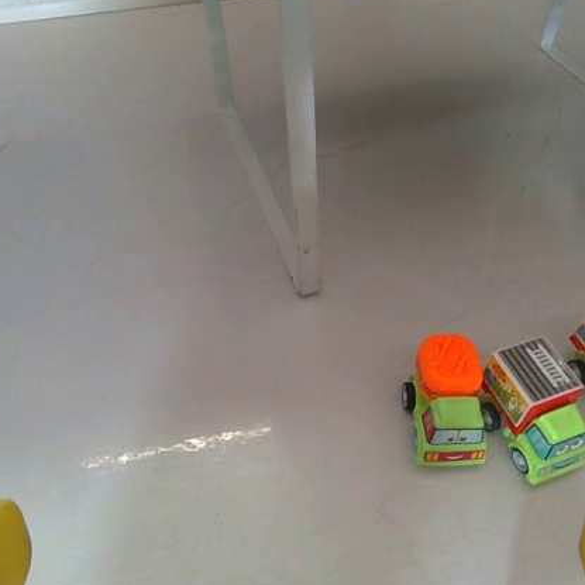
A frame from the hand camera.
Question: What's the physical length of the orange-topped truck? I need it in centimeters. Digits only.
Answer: 5

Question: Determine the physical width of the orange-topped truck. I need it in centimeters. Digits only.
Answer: 3

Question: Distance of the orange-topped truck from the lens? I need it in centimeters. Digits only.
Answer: 22

